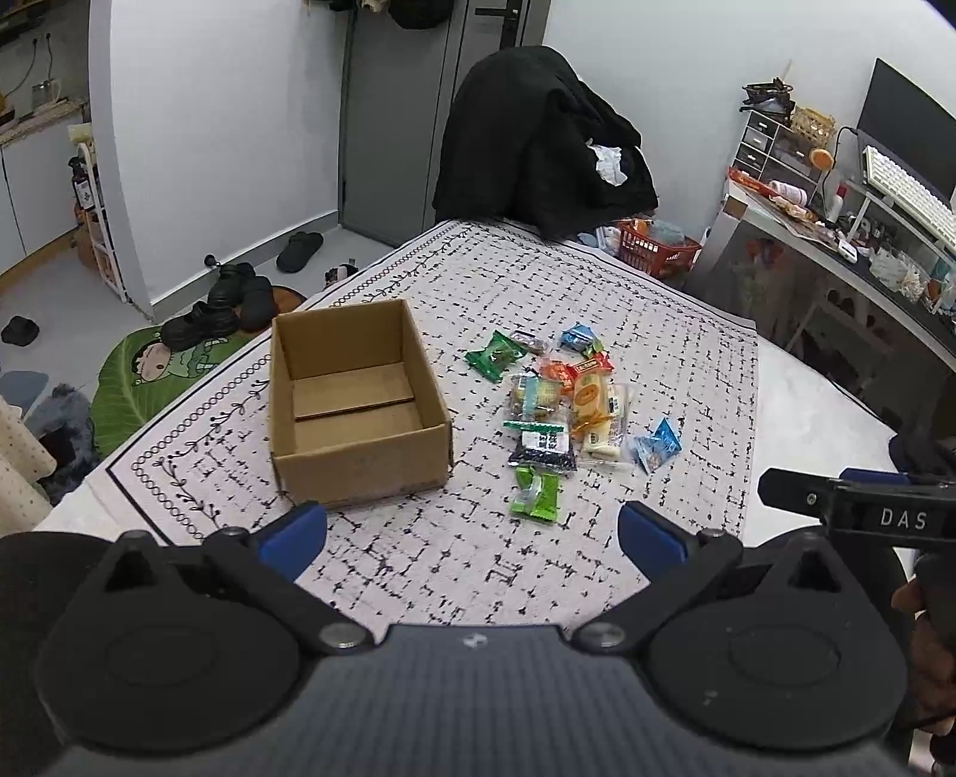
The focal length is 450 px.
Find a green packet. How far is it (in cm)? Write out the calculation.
Location: (536, 500)
Edges: (533, 518), (539, 472)
Apparent size = √((539 - 533)² + (518 - 472)²) = 46 px
True size ≈ 4.5 cm
Depth = focal length × true size / apparent size = 450 × 4.5 / 46 = 44.0 cm
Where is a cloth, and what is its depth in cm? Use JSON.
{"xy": [523, 119], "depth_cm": 69.5}
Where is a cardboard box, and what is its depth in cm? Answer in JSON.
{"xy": [359, 427], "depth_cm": 47.5}
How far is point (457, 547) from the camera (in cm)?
38.9
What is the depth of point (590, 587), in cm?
36.1
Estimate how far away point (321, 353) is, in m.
0.503
